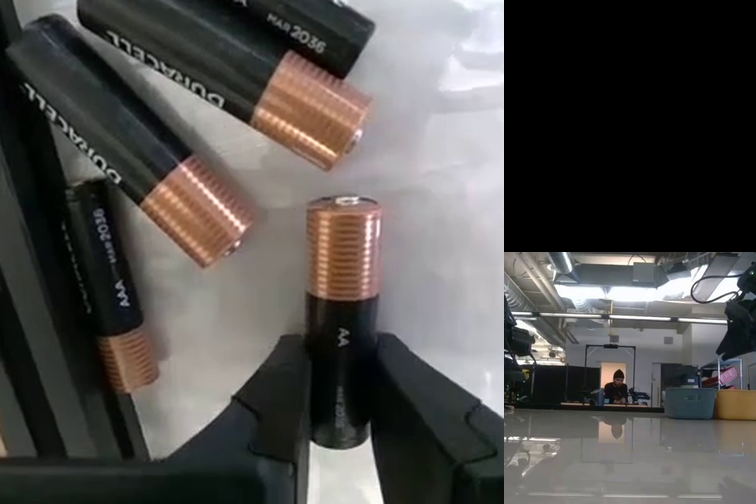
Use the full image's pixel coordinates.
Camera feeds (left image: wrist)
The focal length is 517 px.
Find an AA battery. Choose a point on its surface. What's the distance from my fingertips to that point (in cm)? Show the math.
Where the fingertips would meet: pixel (321, 361), depth: about 11.0 cm
AA battery: pixel (341, 306), depth: about 9.0 cm
Ahead = object depth - fingertip depth = 9.0 - 11.0 = -2.0 cm
Right of the fingertips: about 0.2 cm
Down from the fingertips: about -1.3 cm
Straight-line distance = sqrt(ahead^2 + right^2 + down^2) = sqrt((-2.0)^2 + 0.2^2 + (-1.3)^2) = 2.4 cm
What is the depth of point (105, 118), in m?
0.081
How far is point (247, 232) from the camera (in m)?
0.096
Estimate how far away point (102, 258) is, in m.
0.090
